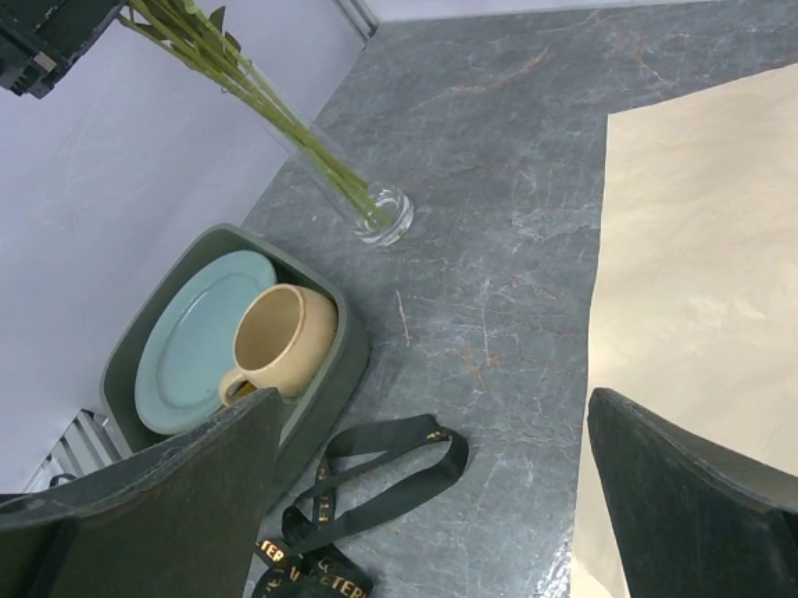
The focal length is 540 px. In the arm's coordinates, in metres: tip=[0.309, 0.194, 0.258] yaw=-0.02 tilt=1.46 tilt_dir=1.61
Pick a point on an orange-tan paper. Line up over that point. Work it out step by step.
Orange-tan paper: at (739, 321)
Where the gripper would land: (638, 549)
Offset right in the image ≈ 0.093 m
Offset up in the image ≈ 0.131 m
Image right, in the arm's axes = (cos(yaw), sin(yaw)) = (cos(-0.02), sin(-0.02)) = (1.000, -0.020)
Image up, in the arm's axes = (-sin(yaw), cos(yaw)) = (0.020, 1.000)
Move = offset right * image right + offset up * image up = 0.093 * (1.000, -0.020) + 0.131 * (0.020, 1.000) = (0.096, 0.129) m
Target = tip + move = (0.309, 0.194) + (0.096, 0.129) = (0.405, 0.323) m
Length of the move = sqrt(0.096^2 + 0.129^2) = 0.161 m
Already lined up (within 0.02 m)? 0.161 >= 0.02, so no
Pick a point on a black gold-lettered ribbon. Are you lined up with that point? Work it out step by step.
Black gold-lettered ribbon: at (310, 573)
Where the gripper would land: (638, 549)
Offset right in the image ≈ -0.259 m
Offset up in the image ≈ 0.009 m (as if seen from straight overhead; perspective puts the point's pixel below the landing spot)
Image right, in the arm's axes = (cos(yaw), sin(yaw)) = (cos(-0.02), sin(-0.02)) = (1.000, -0.020)
Image up, in the arm's axes = (-sin(yaw), cos(yaw)) = (0.020, 1.000)
Move = offset right * image right + offset up * image up = -0.259 * (1.000, -0.020) + 0.009 * (0.020, 1.000) = (-0.259, 0.014) m
Target = tip + move = (0.309, 0.194) + (-0.259, 0.014) = (0.050, 0.208) m
Length of the move = sqrt((-0.259)^2 + 0.014^2) = 0.259 m
Lined up (within 0.02 m)? 0.259 >= 0.02, so no
